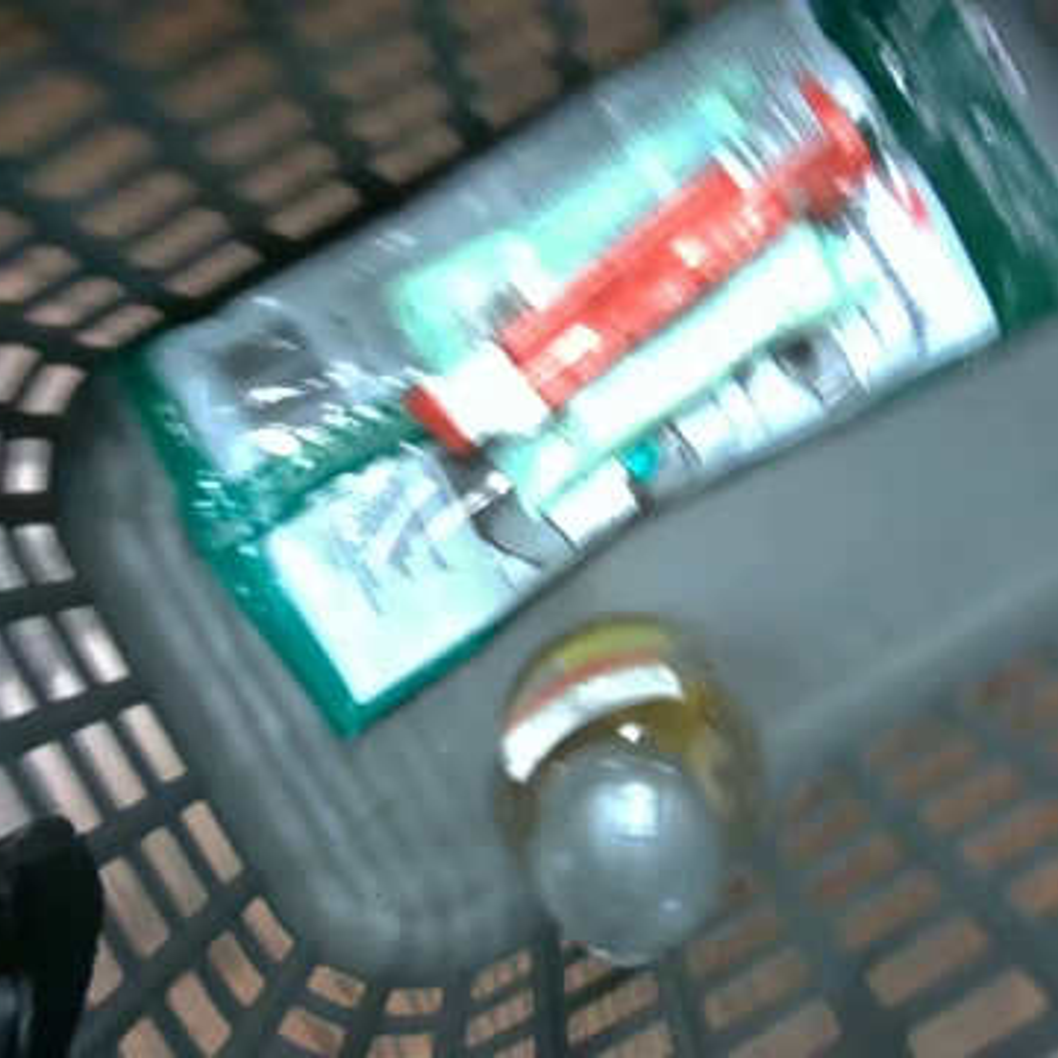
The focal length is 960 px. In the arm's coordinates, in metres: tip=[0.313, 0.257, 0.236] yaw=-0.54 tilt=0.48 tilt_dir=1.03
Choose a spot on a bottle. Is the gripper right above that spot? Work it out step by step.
Bottle: at (630, 768)
Spot straight below the gripper: (583, 725)
Gap right in the image ≈ 0.008 m
Gap up in the image ≈ -0.003 m
Image right, in the arm's axes = (cos(yaw), sin(yaw)) = (cos(-0.54), sin(-0.54)) = (0.858, -0.514)
Image up, in the arm's axes = (-sin(yaw), cos(yaw)) = (0.514, 0.858)
Move = gap right × image right + gap up × image up = 0.008 × (0.858, -0.514) + (-0.003) × (0.514, 0.858) = (0.005, -0.007) m
Goal = tip + move = (0.313, 0.257) + (0.005, -0.007) = (0.318, 0.250) m
Length of the move = √(0.005² + (-0.007)²) = 0.009 m
Lined up (within 0.02 m)? 0.009 < 0.02, so yes
